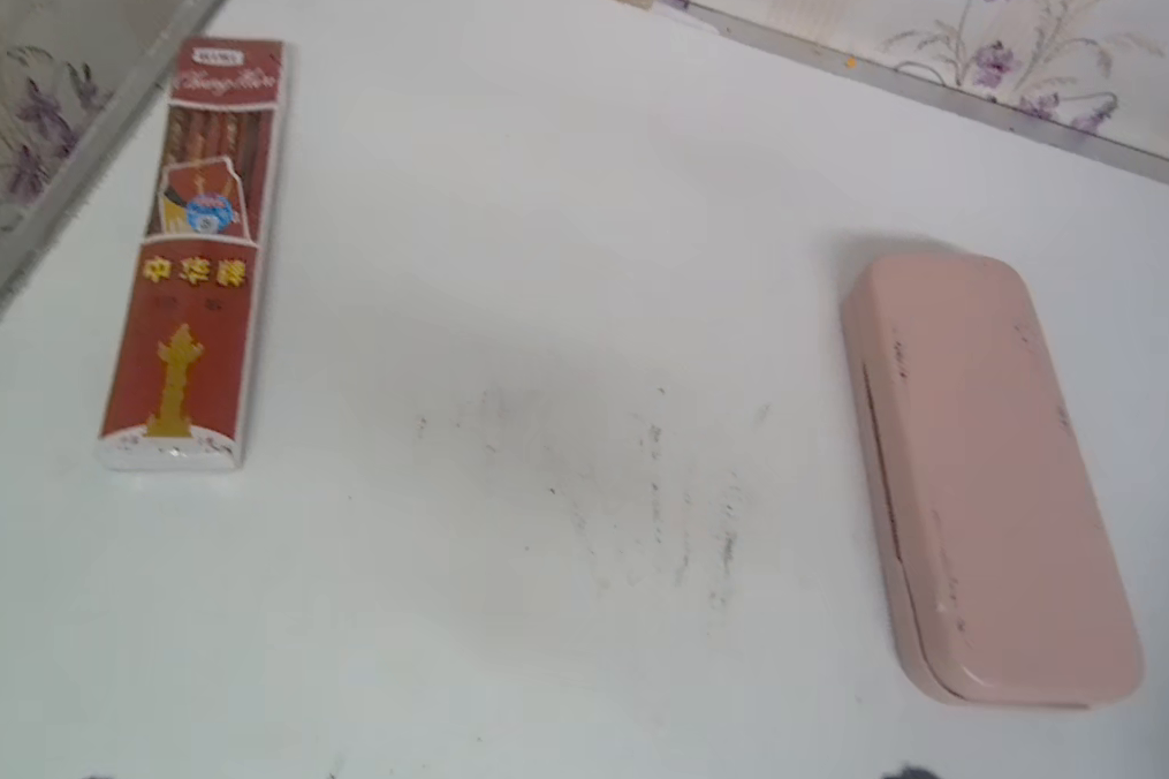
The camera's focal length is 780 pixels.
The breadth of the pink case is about 7.8cm.
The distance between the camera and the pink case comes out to 28.1cm.
